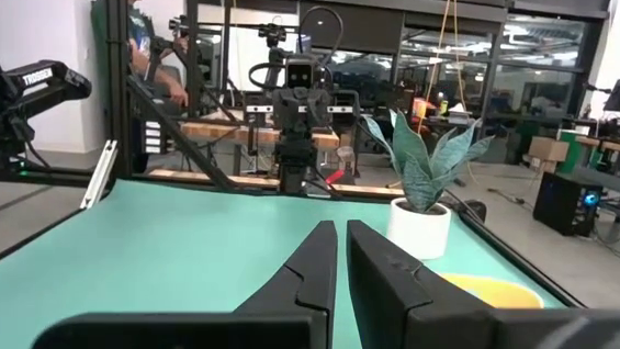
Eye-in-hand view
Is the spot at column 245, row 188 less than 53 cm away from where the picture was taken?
no

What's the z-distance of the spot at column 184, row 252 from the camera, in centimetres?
51.5 cm from the camera.

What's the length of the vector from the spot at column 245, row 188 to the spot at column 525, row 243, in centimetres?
Roughly 266.6 cm.

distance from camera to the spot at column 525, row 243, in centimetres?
About 268.9 cm from the camera.

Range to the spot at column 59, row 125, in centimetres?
349.8 cm from the camera.

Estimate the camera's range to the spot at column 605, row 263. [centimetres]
Roughly 243.5 cm.

